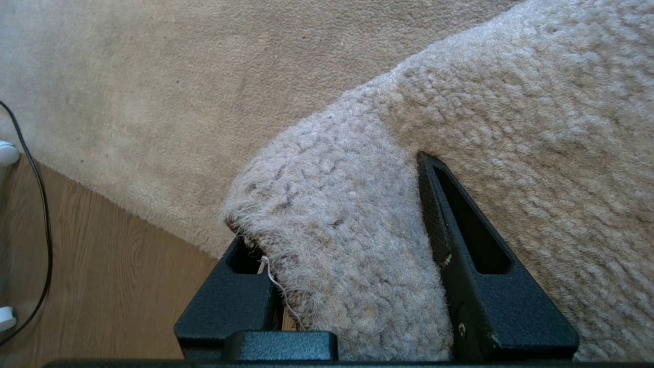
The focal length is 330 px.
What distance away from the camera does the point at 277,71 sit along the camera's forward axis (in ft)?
1.15

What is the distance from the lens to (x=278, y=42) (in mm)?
358

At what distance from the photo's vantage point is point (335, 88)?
0.33m

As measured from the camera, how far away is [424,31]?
0.939 feet

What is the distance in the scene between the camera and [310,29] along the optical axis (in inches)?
13.58

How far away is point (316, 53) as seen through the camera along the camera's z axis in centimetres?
34.2

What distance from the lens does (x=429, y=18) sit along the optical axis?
284 millimetres

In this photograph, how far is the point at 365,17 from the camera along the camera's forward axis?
313mm
